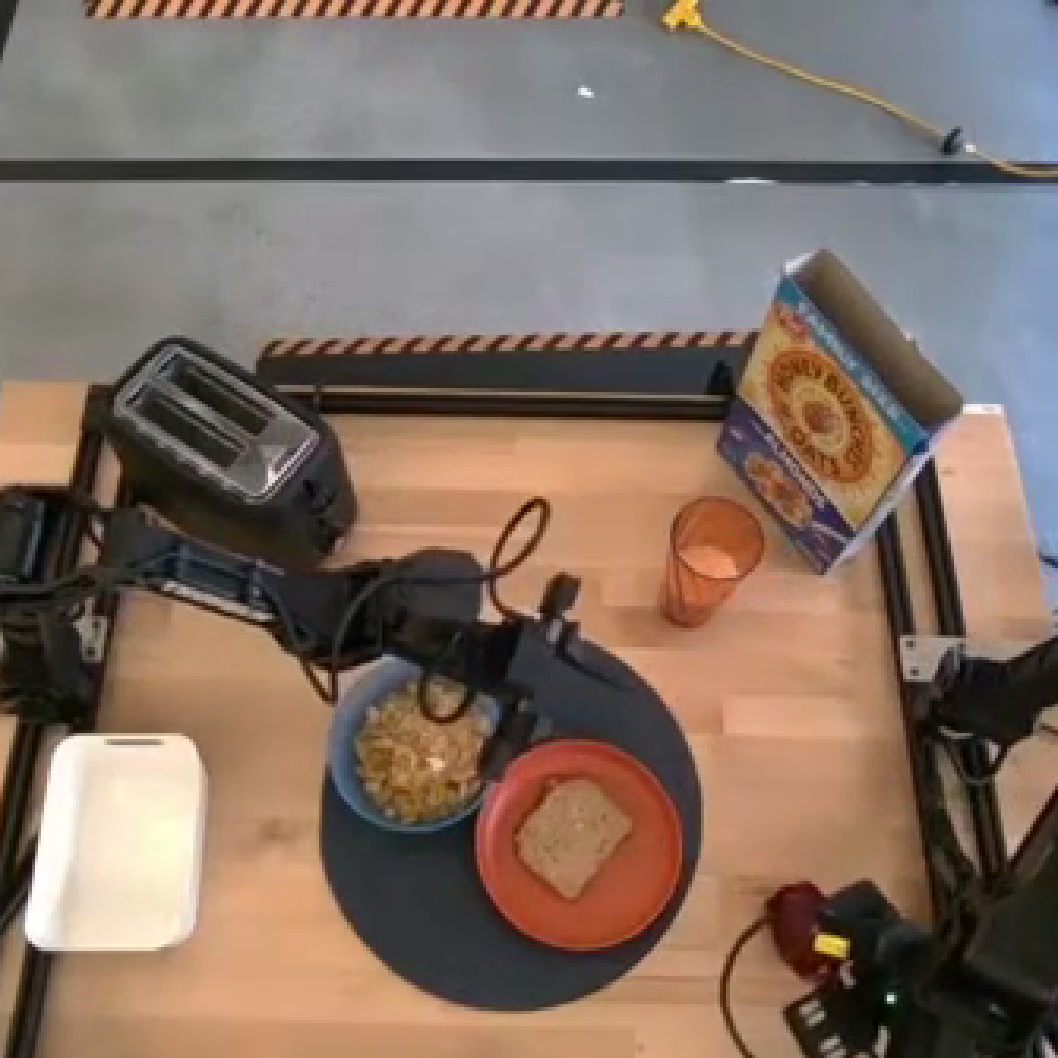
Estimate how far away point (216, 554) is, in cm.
74.8
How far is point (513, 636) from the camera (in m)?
0.785
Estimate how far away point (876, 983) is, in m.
0.792
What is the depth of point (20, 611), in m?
0.713
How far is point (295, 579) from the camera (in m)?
0.791
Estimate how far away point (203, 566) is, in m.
0.737
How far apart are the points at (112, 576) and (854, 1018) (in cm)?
66.5
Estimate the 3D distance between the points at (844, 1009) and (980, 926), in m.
0.204
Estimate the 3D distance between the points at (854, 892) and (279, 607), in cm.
52.6
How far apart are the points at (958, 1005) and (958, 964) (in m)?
0.042
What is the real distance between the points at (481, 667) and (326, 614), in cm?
13.0
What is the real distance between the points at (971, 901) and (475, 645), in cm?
40.0
